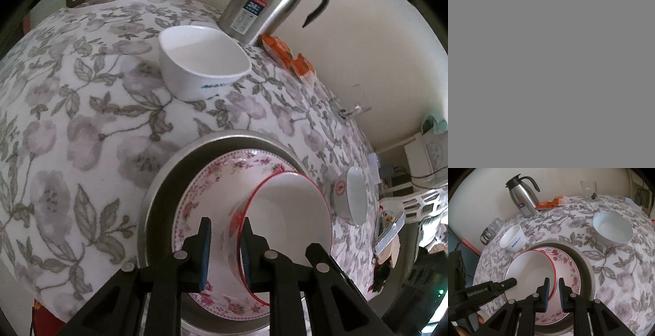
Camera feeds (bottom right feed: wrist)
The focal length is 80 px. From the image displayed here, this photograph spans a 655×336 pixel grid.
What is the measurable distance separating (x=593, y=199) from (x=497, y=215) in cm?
76.6

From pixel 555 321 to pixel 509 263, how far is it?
10.30 inches

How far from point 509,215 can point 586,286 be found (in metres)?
0.742

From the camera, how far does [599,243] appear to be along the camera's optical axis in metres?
0.187

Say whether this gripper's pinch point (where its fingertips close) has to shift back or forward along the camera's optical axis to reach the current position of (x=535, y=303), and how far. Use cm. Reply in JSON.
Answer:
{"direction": "back", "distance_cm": 6.0}

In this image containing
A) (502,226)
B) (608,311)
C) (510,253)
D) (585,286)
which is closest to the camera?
(608,311)

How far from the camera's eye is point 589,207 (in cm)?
27.0

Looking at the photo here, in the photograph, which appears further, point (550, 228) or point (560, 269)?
point (550, 228)

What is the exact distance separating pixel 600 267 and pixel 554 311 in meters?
0.140

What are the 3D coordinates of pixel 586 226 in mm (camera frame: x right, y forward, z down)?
(110, 228, -107)

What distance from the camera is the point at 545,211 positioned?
368 mm

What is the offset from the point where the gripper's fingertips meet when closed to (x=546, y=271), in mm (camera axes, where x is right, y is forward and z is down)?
(-14, 33, -11)

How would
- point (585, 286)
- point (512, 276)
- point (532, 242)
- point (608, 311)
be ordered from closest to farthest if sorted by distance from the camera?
point (608, 311)
point (585, 286)
point (512, 276)
point (532, 242)

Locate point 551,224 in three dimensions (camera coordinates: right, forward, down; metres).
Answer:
(-0.007, 0.294, -0.138)

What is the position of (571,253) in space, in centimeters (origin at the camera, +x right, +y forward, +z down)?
(4.1, 17.0, -1.3)

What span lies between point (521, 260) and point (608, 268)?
0.201 m

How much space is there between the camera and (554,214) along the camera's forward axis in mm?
319

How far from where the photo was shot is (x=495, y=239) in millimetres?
477

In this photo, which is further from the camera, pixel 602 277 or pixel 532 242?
pixel 532 242

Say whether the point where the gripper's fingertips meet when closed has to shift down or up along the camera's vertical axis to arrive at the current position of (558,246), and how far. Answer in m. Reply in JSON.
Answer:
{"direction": "up", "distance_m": 0.067}

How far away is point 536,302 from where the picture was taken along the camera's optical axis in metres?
0.070

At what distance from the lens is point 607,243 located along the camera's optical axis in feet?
0.464

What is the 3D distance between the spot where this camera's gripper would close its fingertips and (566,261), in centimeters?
5.8

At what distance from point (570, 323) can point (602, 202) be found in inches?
18.54

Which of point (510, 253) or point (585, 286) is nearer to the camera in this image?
point (585, 286)

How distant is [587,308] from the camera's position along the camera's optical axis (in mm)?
63

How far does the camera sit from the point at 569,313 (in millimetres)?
118
